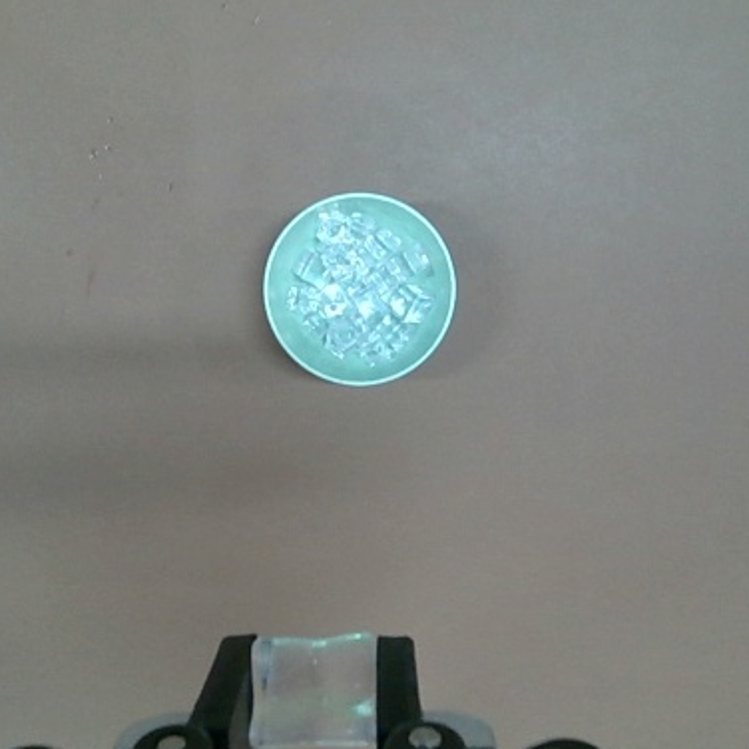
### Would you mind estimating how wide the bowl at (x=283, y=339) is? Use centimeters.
14 cm

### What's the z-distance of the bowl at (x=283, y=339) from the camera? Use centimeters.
55 cm

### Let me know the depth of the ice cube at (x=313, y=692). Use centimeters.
15 cm

